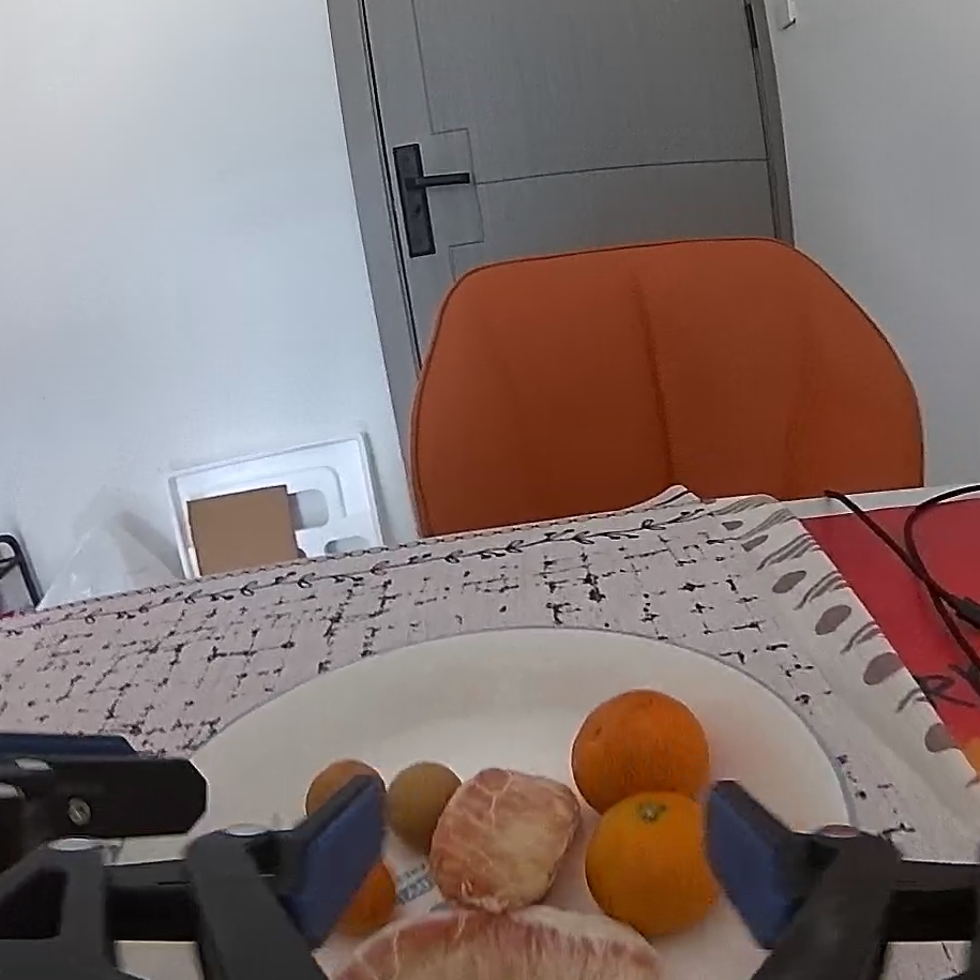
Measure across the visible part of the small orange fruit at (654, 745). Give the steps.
Physical size: about 3.9 cm
Edge pixels: (572, 758), (706, 737)
Size in pixels = sqrt((706 - 572)^2 + (758 - 737)^2) = 136 px
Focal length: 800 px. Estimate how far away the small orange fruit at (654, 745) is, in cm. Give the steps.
Depth = focal length * physical size / size in pixels = 800 * 3.9 / 136 = 22.9 cm
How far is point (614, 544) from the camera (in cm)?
43.7
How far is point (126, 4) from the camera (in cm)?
117.3
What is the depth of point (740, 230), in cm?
149.9
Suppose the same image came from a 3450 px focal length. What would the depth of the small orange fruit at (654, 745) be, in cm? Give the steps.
Depth = focal length * physical size / size in pixels = 3450 * 3.9 / 136 = 98.9 cm
